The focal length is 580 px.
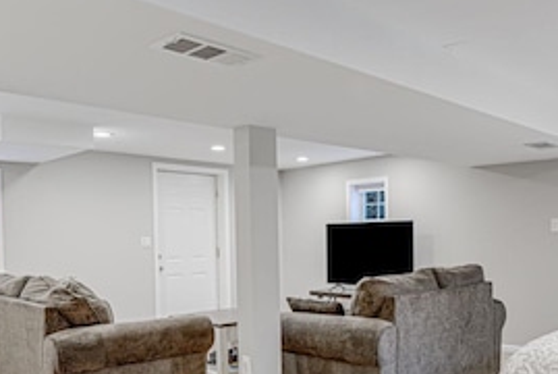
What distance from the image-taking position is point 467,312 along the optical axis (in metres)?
4.17

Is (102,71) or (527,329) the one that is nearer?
(102,71)

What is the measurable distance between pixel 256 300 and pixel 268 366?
466mm

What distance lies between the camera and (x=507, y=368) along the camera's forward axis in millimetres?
2872

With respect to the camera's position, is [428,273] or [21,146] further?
[21,146]

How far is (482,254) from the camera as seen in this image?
610cm

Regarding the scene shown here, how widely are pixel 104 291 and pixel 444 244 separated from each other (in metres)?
3.97

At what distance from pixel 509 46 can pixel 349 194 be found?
14.8ft

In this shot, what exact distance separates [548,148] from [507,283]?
5.34 ft

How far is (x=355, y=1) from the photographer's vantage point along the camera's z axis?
2.59 metres

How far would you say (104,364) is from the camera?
144 inches

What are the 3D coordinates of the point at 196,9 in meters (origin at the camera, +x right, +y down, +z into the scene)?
(-0.26, -0.59, 2.09)

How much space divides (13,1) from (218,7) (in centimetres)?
64

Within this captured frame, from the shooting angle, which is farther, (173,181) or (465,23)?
(173,181)

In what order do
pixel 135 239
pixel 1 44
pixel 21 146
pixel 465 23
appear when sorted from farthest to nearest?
pixel 135 239
pixel 21 146
pixel 465 23
pixel 1 44

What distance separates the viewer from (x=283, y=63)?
258cm

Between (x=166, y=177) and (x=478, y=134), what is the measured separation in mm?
4404

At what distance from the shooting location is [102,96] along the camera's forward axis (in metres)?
3.26

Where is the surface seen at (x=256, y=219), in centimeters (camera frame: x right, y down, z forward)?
(-13, 23, 383)

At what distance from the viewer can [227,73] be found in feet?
8.93

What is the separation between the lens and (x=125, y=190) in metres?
7.13

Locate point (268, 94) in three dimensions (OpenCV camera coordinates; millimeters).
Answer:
(-33, -462, 3103)

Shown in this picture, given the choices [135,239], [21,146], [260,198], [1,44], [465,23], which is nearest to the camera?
[1,44]
